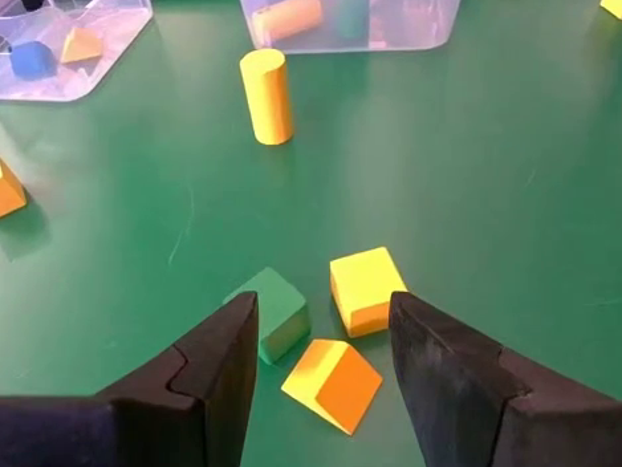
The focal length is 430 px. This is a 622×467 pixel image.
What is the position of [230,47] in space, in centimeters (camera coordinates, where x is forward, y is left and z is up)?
(41.7, 7.9, 18.2)

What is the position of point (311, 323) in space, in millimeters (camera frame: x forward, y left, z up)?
(219, 0, -46)

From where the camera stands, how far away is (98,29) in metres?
0.388

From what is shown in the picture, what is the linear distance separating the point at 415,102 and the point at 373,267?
0.182 metres

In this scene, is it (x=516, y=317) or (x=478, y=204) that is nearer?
(x=516, y=317)

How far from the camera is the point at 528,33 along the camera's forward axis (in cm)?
38.7

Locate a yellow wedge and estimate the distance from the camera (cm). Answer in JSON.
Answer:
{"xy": [333, 382], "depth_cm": 19.0}

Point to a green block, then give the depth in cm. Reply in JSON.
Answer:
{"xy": [276, 312], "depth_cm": 19.9}

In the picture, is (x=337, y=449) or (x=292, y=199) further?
(x=292, y=199)

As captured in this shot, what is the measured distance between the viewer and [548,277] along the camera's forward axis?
23.6 centimetres

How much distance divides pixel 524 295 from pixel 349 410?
113 millimetres

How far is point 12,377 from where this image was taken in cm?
22.2

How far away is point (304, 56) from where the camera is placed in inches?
15.52

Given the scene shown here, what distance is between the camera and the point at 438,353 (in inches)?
3.15

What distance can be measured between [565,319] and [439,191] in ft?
0.336

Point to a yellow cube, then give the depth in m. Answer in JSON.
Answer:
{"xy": [366, 288], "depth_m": 0.203}

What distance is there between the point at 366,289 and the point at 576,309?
111 millimetres

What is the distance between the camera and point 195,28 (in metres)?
0.449

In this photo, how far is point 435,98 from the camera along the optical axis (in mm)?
341

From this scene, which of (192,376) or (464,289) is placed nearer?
(192,376)
